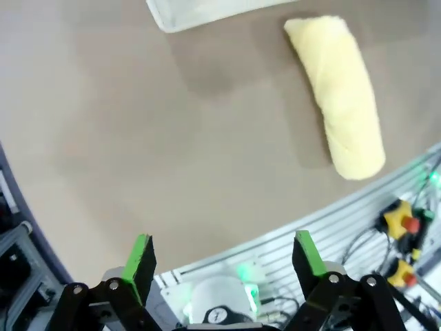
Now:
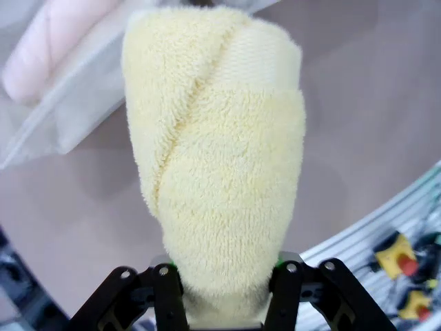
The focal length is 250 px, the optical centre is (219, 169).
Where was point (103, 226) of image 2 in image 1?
[192, 128]
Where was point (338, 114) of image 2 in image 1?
[404, 81]
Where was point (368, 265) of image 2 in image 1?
[375, 226]
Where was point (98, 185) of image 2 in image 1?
[205, 76]
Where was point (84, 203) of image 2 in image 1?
[174, 95]
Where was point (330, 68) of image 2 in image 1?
[402, 49]
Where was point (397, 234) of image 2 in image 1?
[399, 200]
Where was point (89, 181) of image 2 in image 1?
[194, 69]
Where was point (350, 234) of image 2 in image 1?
[367, 194]
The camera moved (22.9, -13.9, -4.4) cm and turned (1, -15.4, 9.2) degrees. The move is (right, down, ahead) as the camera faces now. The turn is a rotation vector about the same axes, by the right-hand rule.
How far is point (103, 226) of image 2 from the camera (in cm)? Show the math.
Same point in image 1: (192, 128)
Lens distortion: too large to triangulate
Depth by eye ≈ 36.4 cm
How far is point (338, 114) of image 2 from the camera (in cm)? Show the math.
Same point in image 1: (404, 81)
Lens distortion: too large to triangulate
Depth by eye ≈ 29.5 cm
